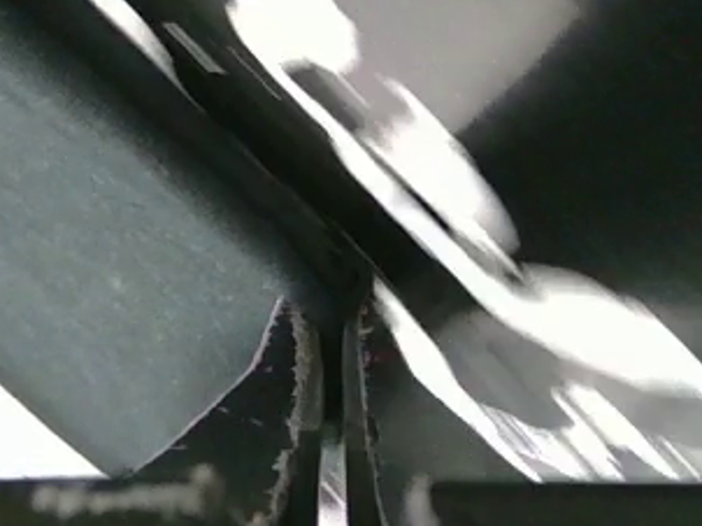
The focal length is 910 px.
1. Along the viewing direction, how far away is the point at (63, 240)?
196 mm.
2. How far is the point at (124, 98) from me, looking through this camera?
149 mm.
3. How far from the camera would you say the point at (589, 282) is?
113 mm.
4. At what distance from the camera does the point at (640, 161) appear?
94 mm.
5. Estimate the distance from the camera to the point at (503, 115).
102 mm.
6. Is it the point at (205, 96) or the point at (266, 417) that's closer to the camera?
The point at (266, 417).
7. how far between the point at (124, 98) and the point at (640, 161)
89 mm.
